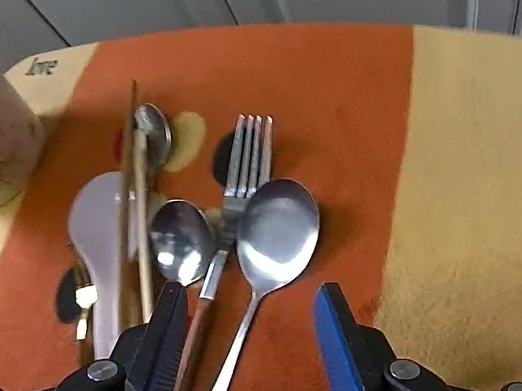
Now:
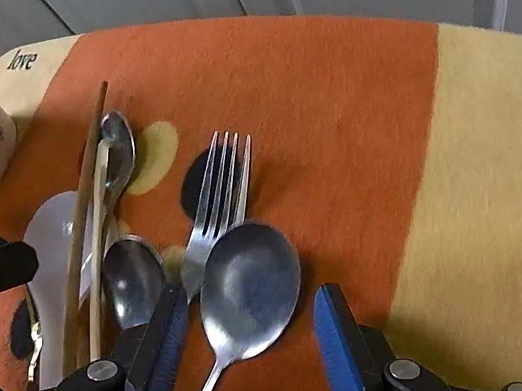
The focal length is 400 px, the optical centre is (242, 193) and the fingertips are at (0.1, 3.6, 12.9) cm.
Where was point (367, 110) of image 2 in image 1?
[359, 97]
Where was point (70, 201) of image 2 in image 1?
[114, 179]
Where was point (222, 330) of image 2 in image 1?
[256, 268]
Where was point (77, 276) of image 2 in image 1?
[125, 241]
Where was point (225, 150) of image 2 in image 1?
[249, 130]
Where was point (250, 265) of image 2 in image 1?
[278, 213]
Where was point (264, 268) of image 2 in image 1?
[290, 215]
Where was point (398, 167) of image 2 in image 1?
[387, 140]
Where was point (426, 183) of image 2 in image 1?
[410, 151]
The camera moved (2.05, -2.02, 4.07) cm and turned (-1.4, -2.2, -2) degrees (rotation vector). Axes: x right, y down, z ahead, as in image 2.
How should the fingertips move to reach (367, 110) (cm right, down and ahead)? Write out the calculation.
Same point in image 1: (359, 97)
Lens distortion: too large to triangulate
Depth by eye: about 16.5 cm
Right of the camera: about 5.4 cm
Down from the camera: about -3.6 cm
From the fingertips = (right, down, depth) - fingertips = (5.4, -3.6, 16.5) - (0.1, 3.6, 12.9) = (5.3, -7.2, 3.6) cm
Would the fingertips close on that exact spot? no
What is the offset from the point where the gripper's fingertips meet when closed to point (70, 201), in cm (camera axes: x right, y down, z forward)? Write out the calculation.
Same point in image 1: (114, 179)
Lens distortion: too large to triangulate
Depth by eye: about 19.0 cm
Right of the camera: about -8.8 cm
Down from the camera: about 0.4 cm
From the fingertips = (right, down, depth) - fingertips = (-8.8, 0.4, 19.0) - (0.1, 3.6, 12.9) = (-8.9, -3.2, 6.1) cm
Would the fingertips close on that exact spot? no
